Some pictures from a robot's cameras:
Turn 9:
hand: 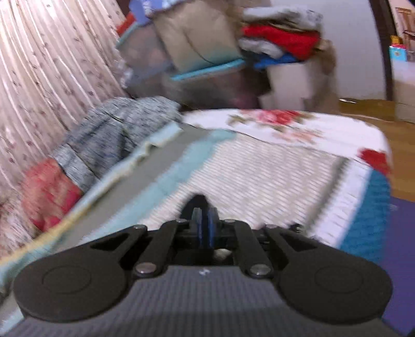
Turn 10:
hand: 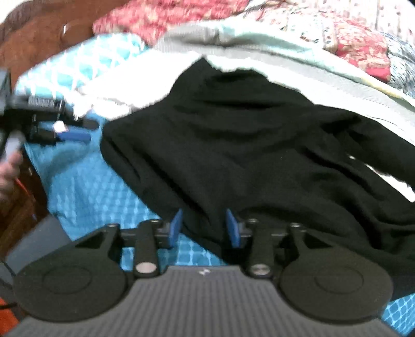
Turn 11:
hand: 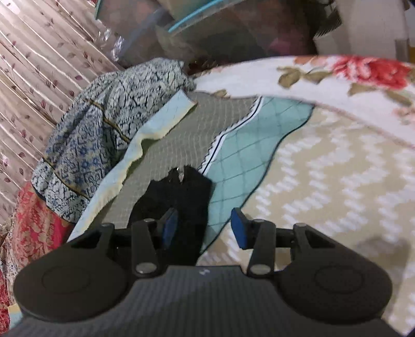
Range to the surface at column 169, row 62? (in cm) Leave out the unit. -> 42.9
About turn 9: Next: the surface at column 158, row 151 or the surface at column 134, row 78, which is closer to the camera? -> surface at column 158, row 151
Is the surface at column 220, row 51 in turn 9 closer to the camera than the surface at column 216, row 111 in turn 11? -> No
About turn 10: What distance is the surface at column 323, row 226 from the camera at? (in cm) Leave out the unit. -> 15.9
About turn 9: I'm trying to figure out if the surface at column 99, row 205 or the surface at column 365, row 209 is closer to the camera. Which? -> surface at column 365, row 209
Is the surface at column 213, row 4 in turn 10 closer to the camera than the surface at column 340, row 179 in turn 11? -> No
